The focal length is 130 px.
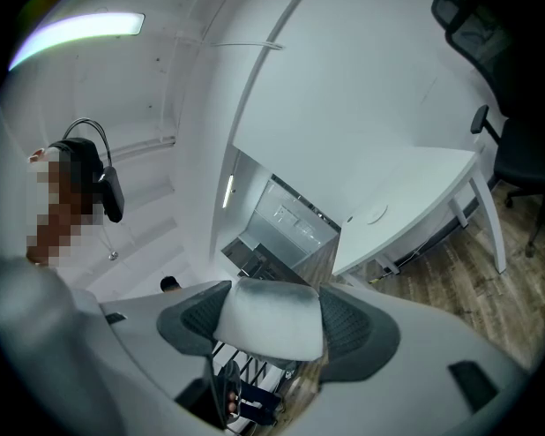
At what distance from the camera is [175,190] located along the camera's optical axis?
7.760 feet

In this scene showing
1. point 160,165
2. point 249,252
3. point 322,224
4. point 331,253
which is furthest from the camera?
point 249,252

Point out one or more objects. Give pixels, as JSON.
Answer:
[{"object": "white soft-looking block", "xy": [268, 319]}, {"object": "white table", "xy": [416, 184]}]

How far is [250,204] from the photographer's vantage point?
430.6 cm

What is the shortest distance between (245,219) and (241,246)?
1.001m

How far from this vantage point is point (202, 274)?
13.183 feet

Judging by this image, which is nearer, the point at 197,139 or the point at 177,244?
the point at 197,139

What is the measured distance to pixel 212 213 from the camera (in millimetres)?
2007

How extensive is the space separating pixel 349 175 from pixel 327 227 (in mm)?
2749

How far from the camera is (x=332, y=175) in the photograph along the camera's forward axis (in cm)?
96.4

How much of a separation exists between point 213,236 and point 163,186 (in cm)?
160.7

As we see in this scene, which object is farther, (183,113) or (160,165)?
(160,165)

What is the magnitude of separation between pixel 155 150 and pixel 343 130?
8.313ft

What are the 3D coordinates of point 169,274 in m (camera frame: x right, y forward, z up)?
(-3.667, 3.841, -1.998)

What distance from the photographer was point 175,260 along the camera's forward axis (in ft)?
12.885

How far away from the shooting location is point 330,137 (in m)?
0.835

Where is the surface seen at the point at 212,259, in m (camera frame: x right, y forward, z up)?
(-1.642, 3.347, -1.139)

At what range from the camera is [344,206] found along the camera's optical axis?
102.5cm
